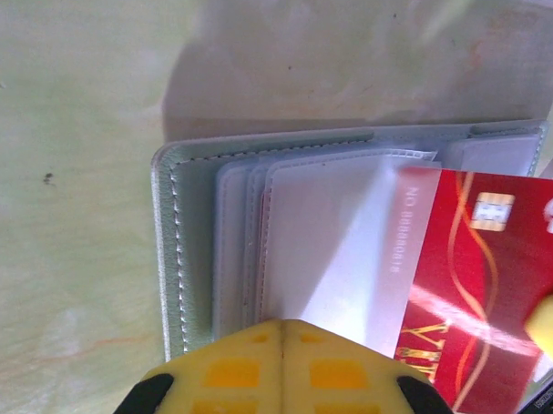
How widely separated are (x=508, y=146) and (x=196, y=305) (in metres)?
0.118

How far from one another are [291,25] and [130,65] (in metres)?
0.034

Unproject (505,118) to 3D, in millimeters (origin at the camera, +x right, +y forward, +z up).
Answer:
(86, 133, 33)

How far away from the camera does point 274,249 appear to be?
8.2 centimetres

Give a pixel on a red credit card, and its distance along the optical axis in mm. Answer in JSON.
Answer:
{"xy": [479, 287], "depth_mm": 104}

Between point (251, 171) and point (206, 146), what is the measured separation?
0.011m

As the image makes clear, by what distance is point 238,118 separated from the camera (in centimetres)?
7.5

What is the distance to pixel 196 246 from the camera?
7.8cm

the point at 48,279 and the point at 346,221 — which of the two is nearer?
the point at 48,279

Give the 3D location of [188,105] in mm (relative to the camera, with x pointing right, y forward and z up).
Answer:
(-17, 69, 20)

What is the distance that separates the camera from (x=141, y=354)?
3.34 inches

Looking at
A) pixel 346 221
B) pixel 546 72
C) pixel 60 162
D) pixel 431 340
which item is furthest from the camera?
pixel 546 72

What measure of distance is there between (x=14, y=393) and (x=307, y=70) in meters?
0.091

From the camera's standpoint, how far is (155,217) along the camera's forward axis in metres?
0.074

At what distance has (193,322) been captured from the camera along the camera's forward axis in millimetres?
88

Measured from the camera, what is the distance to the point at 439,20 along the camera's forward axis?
0.096m

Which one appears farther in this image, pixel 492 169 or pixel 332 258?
pixel 492 169

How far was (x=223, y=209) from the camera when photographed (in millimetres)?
72
